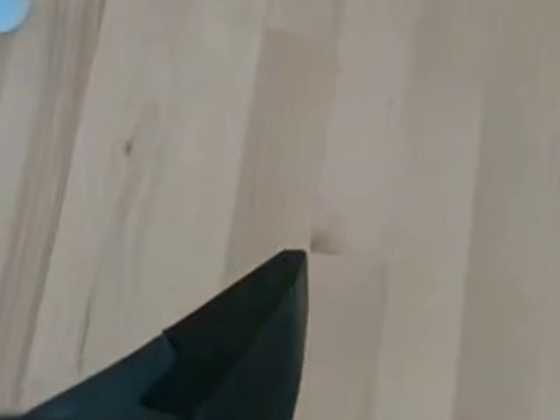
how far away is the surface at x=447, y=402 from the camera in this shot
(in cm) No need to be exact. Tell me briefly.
About 38 cm.
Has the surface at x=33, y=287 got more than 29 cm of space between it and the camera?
Yes.
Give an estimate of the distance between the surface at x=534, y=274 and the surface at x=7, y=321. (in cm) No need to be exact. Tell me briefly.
About 30 cm, straight-line.
